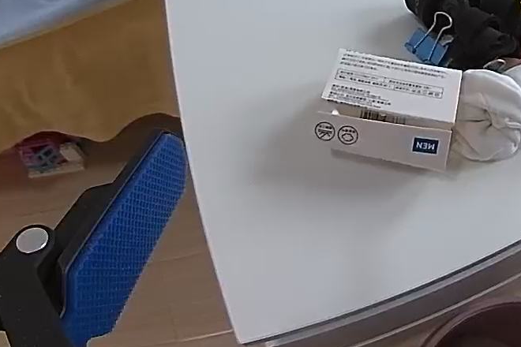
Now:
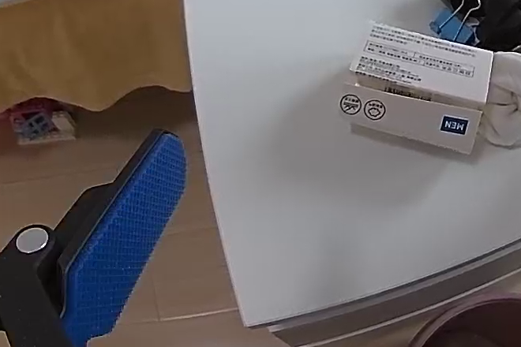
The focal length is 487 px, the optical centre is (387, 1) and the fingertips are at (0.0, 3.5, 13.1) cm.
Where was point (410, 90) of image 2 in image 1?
[381, 114]
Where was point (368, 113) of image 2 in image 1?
[342, 139]
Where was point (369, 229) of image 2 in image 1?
[355, 247]
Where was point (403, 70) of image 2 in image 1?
[373, 95]
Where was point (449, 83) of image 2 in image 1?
[418, 105]
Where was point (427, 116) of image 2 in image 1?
[398, 138]
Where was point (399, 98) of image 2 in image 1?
[370, 123]
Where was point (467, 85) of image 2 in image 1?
[436, 106]
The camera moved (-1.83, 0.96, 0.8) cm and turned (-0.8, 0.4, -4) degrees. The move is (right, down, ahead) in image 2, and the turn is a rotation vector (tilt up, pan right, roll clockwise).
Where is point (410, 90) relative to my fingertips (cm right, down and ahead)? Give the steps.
Same point in image 1: (381, 114)
Lens distortion: small
Without the rotation = (381, 114) rotated by (0.8, -0.4, 4) degrees = (370, 106)
Shift in x = 370 - 410 = -40 px
Pixels from centre = 370 - 387 = -17 px
Depth = (focal length × move right - pixels from centre × move ahead) / shift = (487 × (-1.83) - (-17) × 0.8) / (-40) = (-891.21 - (-13.6)) / (-40) = -877.61 / (-40) = 21.9 cm
Right of the camera = (x - centre x) × depth / focal length = (410 - 387) × 21.9 / 487 = 1.0 cm
Down from the camera = (y - centre y) × depth / focal length = (90 - 1) × 21.9 / 487 = 4.0 cm
From the fingertips = (right, down, depth) - fingertips = (1.0, 4.0, 21.9) - (0.0, 3.5, 13.1) = (1.0, 0.5, 8.8) cm
Between the fingers? no
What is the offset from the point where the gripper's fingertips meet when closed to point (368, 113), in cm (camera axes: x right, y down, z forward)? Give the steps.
Same point in image 1: (342, 139)
Lens distortion: small
Without the rotation = (342, 139) rotated by (0.8, -0.4, 4) degrees = (329, 128)
Shift in x = 329 - 368 = -39 px
Pixels from centre = 329 - 387 = -58 px
Depth = (focal length × move right - pixels from centre × move ahead) / shift = (487 × (-1.83) - (-58) × 0.8) / (-39) = (-891.21 - (-46.4)) / (-39) = -844.81 / (-39) = 21.7 cm
Right of the camera = (x - centre x) × depth / focal length = (368 - 387) × 21.7 / 487 = -0.8 cm
Down from the camera = (y - centre y) × depth / focal length = (113 - 1) × 21.7 / 487 = 5.0 cm
From the fingertips = (right, down, depth) - fingertips = (-0.8, 5.0, 21.7) - (0.0, 3.5, 13.1) = (-0.8, 1.5, 8.6) cm
Between the fingers? no
